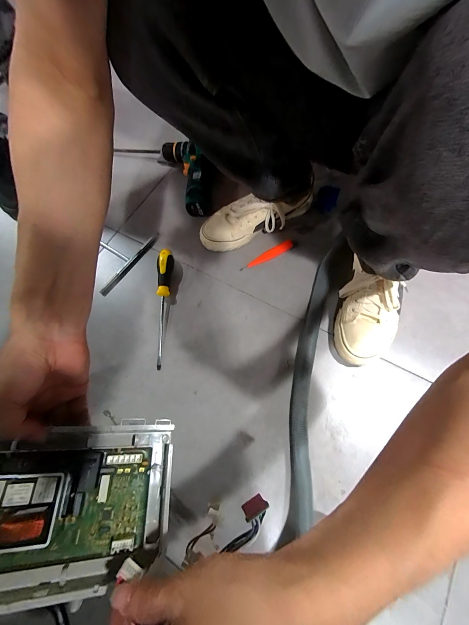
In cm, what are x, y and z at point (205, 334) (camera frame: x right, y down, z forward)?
(-5.7, 4.3, 50.3)

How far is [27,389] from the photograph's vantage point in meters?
0.223

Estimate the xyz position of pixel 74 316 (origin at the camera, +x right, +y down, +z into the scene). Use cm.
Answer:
(-15.8, 0.4, 25.5)

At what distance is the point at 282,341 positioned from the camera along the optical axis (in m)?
0.488

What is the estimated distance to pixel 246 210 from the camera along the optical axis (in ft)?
1.729

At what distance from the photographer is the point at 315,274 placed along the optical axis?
53.6 centimetres

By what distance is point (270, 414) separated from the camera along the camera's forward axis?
44.1 centimetres

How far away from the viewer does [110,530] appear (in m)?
0.233

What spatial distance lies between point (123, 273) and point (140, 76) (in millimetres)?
381

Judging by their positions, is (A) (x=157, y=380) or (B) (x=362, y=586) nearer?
(B) (x=362, y=586)

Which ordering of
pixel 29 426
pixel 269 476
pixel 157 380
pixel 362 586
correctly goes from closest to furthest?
1. pixel 362 586
2. pixel 29 426
3. pixel 269 476
4. pixel 157 380

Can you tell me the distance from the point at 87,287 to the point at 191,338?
0.256 m

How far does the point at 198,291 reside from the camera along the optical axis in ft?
1.772

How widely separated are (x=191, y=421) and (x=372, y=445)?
299 millimetres

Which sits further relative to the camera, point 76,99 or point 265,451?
point 265,451

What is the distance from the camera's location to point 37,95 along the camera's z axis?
0.714 feet

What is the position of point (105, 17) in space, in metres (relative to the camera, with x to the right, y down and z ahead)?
(-0.099, -0.228, 0.199)

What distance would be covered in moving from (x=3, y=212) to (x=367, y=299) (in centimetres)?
89.1

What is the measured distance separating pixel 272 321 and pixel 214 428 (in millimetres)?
223

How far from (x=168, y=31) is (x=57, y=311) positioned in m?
0.249

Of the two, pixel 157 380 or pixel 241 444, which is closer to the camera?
pixel 241 444

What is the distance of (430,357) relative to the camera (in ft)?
1.518

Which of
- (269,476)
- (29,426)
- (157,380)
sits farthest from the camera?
(157,380)
